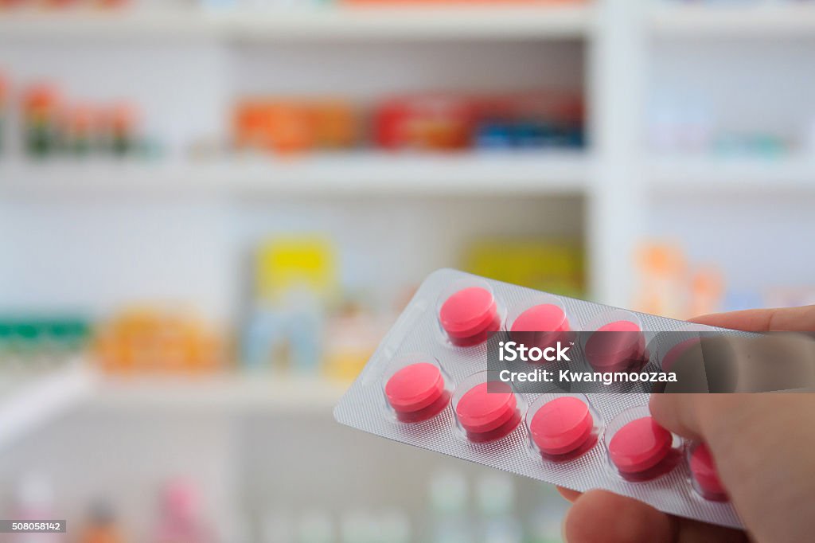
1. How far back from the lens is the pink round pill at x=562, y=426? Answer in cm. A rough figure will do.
The camera is 25 cm from the pink round pill at x=562, y=426.
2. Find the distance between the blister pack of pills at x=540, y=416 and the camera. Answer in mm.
I'd say 254 mm.
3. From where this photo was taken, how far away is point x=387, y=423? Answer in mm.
It's 254 mm away.
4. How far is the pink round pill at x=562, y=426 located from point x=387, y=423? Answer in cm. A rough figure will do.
I get 4 cm.
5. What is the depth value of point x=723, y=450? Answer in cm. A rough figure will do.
That's 24 cm.
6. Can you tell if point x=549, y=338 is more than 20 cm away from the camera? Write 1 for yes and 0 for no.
1
